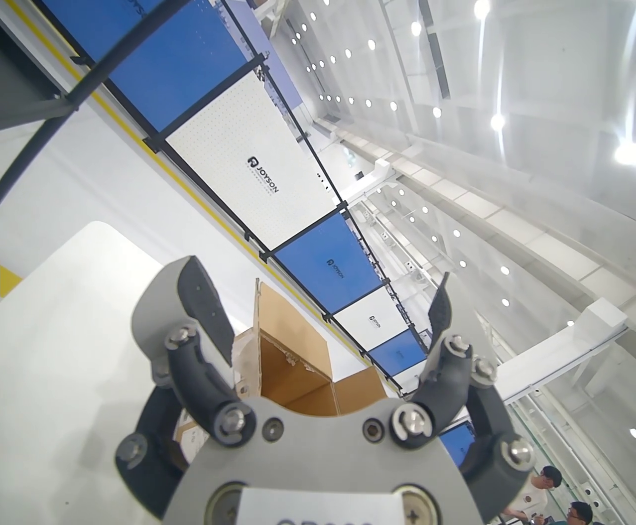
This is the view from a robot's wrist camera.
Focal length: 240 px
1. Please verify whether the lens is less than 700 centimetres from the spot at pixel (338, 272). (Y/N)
Y.
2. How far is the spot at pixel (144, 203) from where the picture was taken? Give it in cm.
151.3 centimetres.
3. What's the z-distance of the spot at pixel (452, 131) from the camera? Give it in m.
8.194 metres.
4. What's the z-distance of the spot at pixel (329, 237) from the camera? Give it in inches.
114.1 inches.
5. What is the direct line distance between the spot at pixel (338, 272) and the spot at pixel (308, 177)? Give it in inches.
53.3 inches.
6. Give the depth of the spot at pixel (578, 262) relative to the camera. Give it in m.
6.228 metres.
